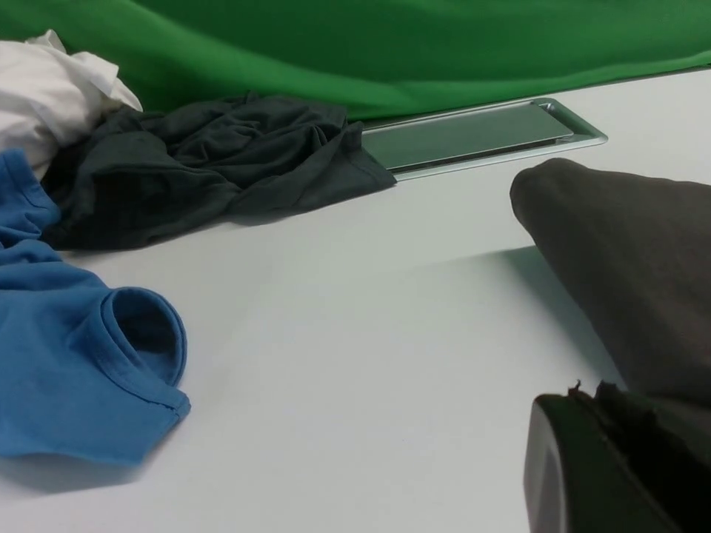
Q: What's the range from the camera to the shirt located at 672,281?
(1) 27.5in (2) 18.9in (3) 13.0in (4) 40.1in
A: 3
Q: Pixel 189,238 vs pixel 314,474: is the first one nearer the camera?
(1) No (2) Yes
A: 1
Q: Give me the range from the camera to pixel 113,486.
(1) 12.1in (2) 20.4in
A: 1
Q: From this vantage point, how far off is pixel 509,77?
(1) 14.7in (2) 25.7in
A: 2
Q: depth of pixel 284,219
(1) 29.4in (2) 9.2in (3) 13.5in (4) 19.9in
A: 4
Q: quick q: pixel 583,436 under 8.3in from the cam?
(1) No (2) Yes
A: 2
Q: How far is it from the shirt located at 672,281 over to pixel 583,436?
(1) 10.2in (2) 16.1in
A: 1
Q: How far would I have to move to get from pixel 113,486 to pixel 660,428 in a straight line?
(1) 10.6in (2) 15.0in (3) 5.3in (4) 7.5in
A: 1
